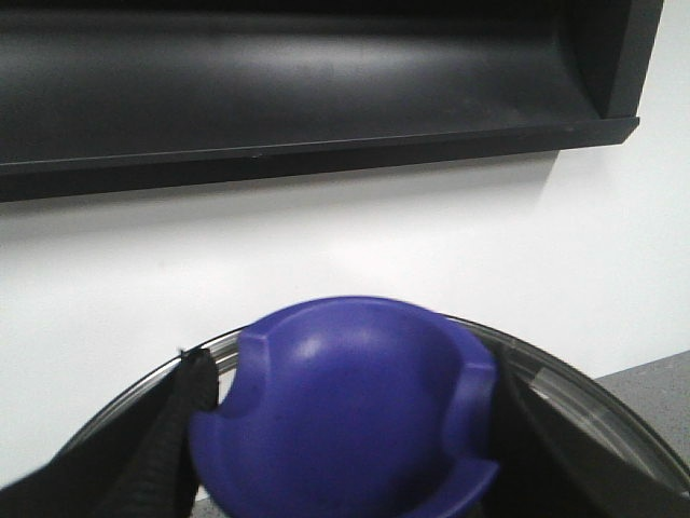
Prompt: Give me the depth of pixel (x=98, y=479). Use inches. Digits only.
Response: 2.5

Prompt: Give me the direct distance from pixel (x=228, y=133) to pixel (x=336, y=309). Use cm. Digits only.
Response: 24.9

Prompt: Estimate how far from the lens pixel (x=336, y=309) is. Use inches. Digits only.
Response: 4.5

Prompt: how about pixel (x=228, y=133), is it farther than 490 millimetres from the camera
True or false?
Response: false

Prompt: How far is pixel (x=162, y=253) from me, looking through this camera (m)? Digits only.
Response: 0.403

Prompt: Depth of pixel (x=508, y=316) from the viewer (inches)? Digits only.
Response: 22.0

